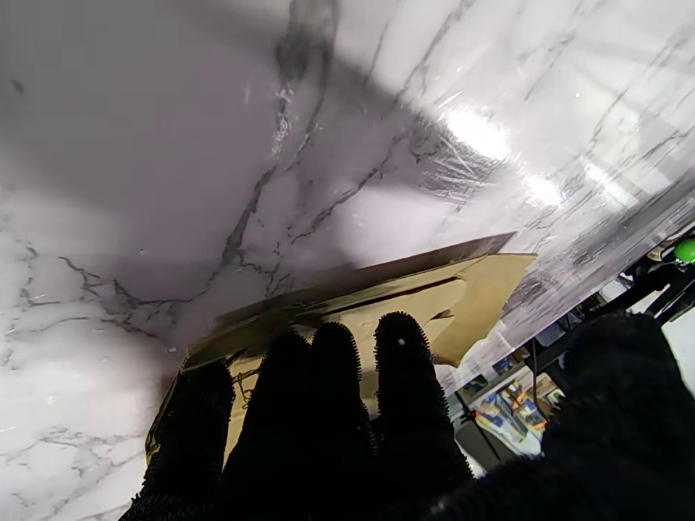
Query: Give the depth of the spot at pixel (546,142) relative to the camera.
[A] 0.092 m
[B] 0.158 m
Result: [B] 0.158 m
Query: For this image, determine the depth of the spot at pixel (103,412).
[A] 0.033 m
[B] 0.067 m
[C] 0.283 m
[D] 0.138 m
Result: [D] 0.138 m
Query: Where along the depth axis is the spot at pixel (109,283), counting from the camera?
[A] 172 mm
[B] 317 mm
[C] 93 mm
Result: [C] 93 mm
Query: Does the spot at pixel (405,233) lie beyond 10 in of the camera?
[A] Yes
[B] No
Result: [B] No
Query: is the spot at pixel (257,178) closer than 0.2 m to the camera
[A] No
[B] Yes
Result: [B] Yes
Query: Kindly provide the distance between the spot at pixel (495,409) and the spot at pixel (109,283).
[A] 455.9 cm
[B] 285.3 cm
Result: [B] 285.3 cm
